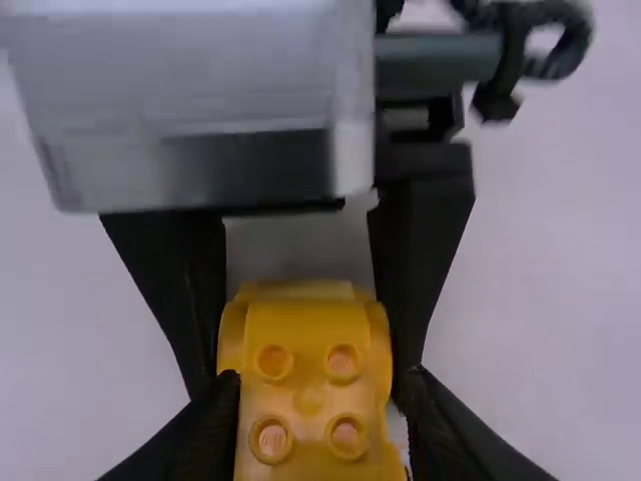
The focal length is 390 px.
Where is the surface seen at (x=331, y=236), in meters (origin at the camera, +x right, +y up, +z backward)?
(0.004, 0.004, -0.187)

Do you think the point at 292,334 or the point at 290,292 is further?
the point at 290,292

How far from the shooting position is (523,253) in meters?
0.189

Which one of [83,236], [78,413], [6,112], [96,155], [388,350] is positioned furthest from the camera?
[6,112]

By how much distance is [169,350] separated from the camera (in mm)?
154

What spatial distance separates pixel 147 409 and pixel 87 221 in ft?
0.314

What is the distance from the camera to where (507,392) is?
15.3cm

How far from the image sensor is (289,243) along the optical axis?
0.605ft

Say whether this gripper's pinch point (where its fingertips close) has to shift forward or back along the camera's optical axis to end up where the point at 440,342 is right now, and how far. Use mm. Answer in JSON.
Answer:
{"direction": "forward", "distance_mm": 67}

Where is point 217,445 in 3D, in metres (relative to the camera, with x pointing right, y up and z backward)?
(-0.020, -0.039, -0.075)

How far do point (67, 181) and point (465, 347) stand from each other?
0.152 meters

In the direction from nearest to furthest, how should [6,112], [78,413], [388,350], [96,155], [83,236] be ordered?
[96,155] < [388,350] < [78,413] < [83,236] < [6,112]

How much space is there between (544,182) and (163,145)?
0.219 m

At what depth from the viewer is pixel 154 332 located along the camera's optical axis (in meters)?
0.158

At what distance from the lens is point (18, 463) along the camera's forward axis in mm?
131

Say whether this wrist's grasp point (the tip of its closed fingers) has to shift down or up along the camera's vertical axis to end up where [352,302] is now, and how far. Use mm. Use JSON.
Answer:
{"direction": "up", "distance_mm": 19}

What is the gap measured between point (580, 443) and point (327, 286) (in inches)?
4.47

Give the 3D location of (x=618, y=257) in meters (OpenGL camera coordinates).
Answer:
(0.146, -0.006, -0.191)

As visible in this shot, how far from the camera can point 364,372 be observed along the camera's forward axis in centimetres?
9.6

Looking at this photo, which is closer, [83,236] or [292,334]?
[292,334]

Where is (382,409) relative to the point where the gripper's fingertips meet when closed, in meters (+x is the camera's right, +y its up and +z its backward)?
(0.014, -0.006, -0.003)

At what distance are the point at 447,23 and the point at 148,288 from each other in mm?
306

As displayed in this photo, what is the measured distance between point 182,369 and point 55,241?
0.107 m

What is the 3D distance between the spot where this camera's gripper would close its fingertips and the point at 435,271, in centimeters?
4.4

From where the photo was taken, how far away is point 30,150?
20.8 cm

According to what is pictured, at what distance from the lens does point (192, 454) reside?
6.3cm

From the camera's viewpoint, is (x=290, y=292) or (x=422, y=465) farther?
(x=290, y=292)
